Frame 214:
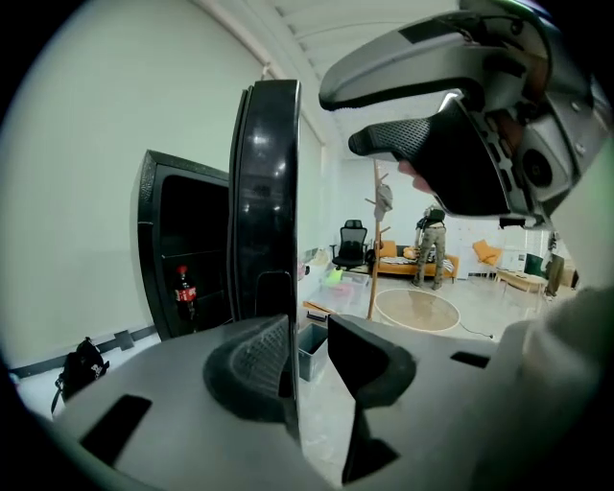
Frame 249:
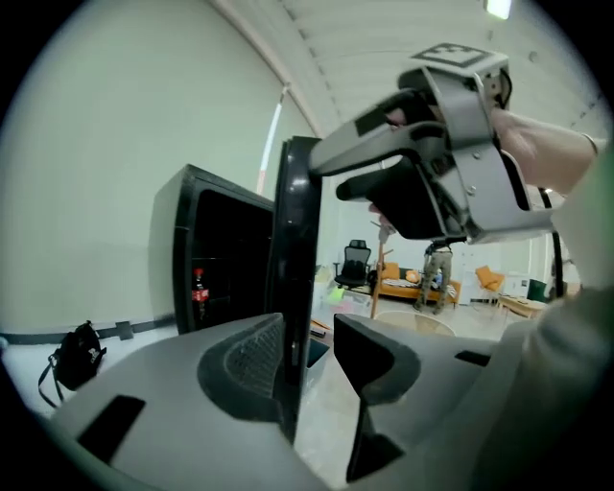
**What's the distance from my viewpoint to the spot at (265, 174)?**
1.11 metres.

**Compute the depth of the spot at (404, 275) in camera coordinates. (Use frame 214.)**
2.61 metres.

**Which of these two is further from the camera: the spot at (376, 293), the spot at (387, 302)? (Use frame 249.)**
The spot at (387, 302).

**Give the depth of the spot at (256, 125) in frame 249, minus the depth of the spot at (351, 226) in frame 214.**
-1.79 metres.

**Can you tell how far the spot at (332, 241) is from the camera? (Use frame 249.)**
2.65 metres.

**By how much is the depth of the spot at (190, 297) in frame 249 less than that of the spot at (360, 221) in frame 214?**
2.41 metres.

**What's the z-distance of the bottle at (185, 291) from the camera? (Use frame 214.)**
0.32 metres.

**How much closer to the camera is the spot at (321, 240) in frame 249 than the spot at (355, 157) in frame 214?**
0.53 metres.

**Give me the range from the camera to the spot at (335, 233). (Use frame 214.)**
2.97 metres.

